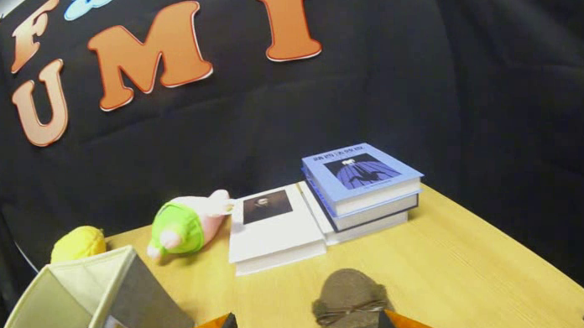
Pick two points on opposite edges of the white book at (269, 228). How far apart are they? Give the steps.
Physical span ≈ 15.9 cm
Opposite edges: (230, 239), (314, 217)
Span in the image = √((314 - 230)² + (239 - 217)²) = 87 px
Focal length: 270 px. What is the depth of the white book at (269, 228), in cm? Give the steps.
Depth = focal length · physical span / span in the image = 270 · 15.9 / 87 = 49.3 cm
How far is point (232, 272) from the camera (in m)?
0.447
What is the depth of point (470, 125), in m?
0.739
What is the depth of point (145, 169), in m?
0.711
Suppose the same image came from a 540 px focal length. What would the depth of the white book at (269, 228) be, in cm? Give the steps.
Depth = focal length · physical span / span in the image = 540 · 15.9 / 87 = 98.7 cm
